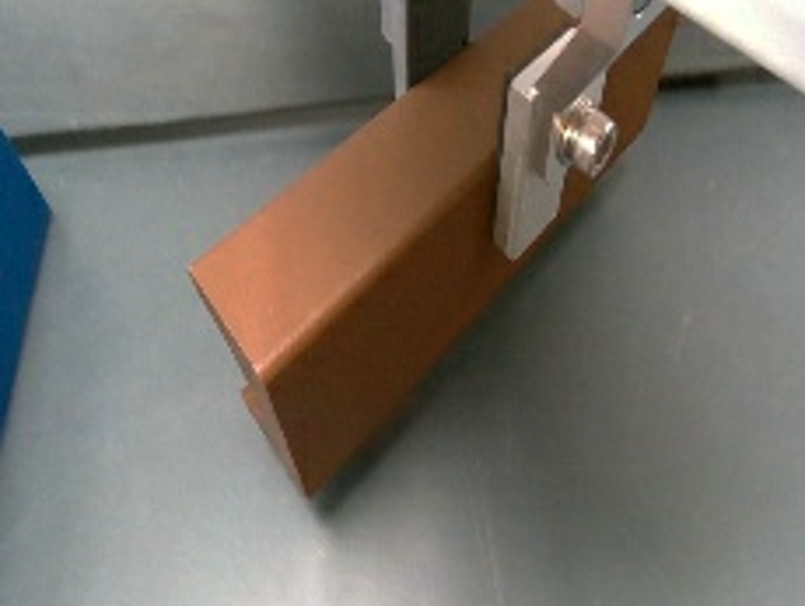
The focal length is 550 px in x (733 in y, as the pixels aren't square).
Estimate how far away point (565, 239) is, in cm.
19.8
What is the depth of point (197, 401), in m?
0.168
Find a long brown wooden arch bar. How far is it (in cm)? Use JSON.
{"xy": [334, 299], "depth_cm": 12.0}
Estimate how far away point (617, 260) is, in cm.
19.4
